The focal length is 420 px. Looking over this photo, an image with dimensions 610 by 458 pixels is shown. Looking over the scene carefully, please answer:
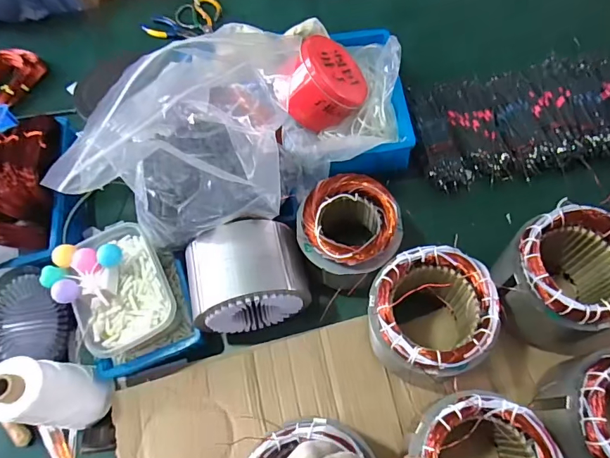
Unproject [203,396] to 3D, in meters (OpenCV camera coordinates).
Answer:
(-0.142, 0.237, 0.609)

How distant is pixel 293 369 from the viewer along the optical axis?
0.615 m

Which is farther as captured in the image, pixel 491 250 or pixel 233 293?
pixel 491 250

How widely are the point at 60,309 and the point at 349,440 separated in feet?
1.614

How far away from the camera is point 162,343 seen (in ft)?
2.046

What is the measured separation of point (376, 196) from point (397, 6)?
58.2cm

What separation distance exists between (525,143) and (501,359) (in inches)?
14.72

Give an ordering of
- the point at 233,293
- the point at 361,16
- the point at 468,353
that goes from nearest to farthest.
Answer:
the point at 468,353
the point at 233,293
the point at 361,16

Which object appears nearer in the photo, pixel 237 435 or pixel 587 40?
pixel 237 435

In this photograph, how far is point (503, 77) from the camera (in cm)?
76.7

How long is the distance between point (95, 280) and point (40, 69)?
65.4cm

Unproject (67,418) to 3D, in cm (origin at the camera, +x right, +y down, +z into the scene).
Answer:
(-29.8, 23.9, 55.7)

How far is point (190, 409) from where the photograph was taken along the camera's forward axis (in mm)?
603

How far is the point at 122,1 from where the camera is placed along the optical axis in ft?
3.518

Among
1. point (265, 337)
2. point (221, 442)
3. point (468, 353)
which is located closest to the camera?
point (468, 353)

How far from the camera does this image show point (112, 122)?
1.421 ft

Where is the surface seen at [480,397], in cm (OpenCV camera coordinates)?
(18.6, 17.8, 43.2)

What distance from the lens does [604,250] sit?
0.518 meters

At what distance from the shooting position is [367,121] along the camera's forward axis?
2.321ft

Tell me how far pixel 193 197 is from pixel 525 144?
561 mm

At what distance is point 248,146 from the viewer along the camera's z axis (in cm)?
57.2

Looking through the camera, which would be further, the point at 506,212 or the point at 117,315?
the point at 506,212

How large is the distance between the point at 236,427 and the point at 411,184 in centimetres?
47.6
